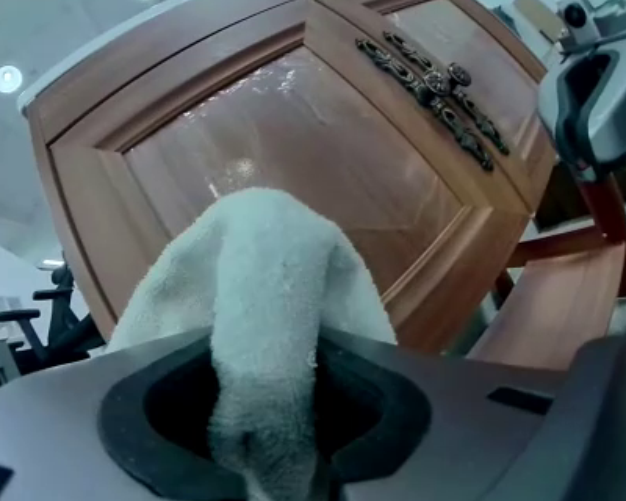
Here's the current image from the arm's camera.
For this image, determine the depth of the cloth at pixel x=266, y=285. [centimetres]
The cloth at pixel x=266, y=285 has a depth from the camera of 8.3 centimetres.
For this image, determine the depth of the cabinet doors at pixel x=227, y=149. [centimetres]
The cabinet doors at pixel x=227, y=149 has a depth from the camera of 13.8 centimetres.
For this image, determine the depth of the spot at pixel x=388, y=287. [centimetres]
The spot at pixel x=388, y=287 has a depth from the camera of 14.9 centimetres.
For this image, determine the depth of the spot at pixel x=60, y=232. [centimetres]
The spot at pixel x=60, y=232 has a depth from the camera of 10.0 centimetres.
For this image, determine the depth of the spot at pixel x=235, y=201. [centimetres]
The spot at pixel x=235, y=201 has a depth from the camera of 10.1 centimetres.
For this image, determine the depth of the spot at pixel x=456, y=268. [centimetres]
The spot at pixel x=456, y=268 has a depth from the camera of 15.6 centimetres.
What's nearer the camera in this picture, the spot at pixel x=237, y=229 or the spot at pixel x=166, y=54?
In this photo, of the spot at pixel x=237, y=229 and the spot at pixel x=166, y=54, the one closer to the camera is the spot at pixel x=237, y=229.
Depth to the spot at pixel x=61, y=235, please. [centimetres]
Seen from the camera, the spot at pixel x=61, y=235 lies at a depth of 10.0 centimetres.
